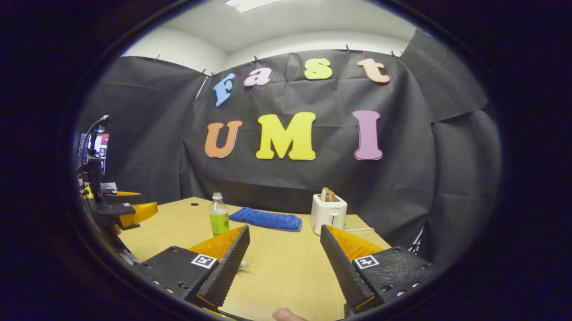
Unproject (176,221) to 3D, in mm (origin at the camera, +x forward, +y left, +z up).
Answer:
(482, 530, -316)

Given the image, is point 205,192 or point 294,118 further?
point 205,192

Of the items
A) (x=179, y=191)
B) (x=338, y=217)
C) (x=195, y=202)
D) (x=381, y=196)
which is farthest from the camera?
(x=179, y=191)

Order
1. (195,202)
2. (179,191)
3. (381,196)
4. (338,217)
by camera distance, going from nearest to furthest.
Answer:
(338,217)
(381,196)
(195,202)
(179,191)

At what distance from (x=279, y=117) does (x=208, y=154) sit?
1.929 ft

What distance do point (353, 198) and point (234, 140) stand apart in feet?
2.775

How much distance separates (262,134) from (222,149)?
31.0 cm

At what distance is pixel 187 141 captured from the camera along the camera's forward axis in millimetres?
963

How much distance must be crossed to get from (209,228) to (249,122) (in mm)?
750

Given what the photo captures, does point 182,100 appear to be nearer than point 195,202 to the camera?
No

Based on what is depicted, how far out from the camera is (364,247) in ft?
0.278

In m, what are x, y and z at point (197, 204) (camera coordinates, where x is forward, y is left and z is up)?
(0.782, 0.596, -0.309)

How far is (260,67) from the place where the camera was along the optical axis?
37.98 inches

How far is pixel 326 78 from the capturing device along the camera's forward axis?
2.563 feet

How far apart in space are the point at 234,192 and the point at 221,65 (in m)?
1.610

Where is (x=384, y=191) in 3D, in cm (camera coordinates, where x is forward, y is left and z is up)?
(61.7, -50.5, -16.2)

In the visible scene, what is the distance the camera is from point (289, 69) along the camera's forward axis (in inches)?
34.05

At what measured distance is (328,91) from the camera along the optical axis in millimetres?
770

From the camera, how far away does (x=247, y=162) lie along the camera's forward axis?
86.3 cm

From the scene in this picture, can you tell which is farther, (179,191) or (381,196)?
(179,191)

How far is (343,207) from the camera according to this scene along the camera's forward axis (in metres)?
0.504

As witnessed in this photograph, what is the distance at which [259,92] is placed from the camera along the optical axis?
91.0cm

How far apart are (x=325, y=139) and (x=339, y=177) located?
0.241 m
